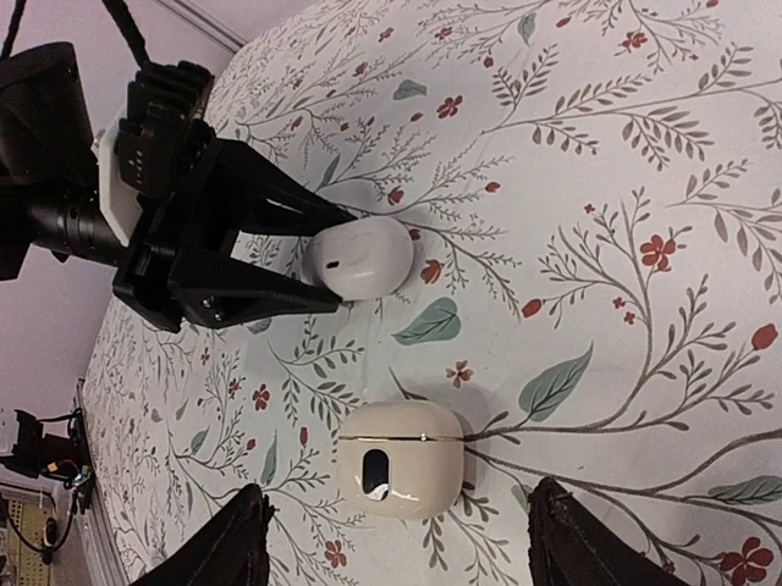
Horizontally, the gripper falls on this side of the white oval earbud in the photo: right
Vertical direction of the charging case at pixel (400,448) from the white oval earbud in the frame: down
